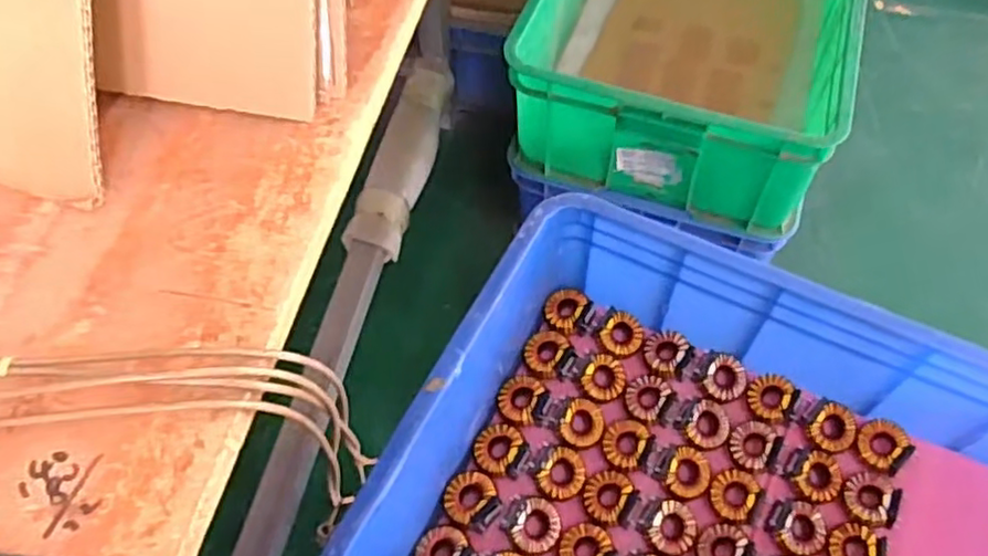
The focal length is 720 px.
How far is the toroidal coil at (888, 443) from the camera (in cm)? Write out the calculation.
Opposite edges: (860, 426), (903, 462)
Physical span: about 5.5 cm
Span in the image = sqrt((903 - 860)^2 + (462 - 426)^2) = 56 px
Depth = focal length * physical span / span in the image = 720 * 5.5 / 56 = 70.7 cm
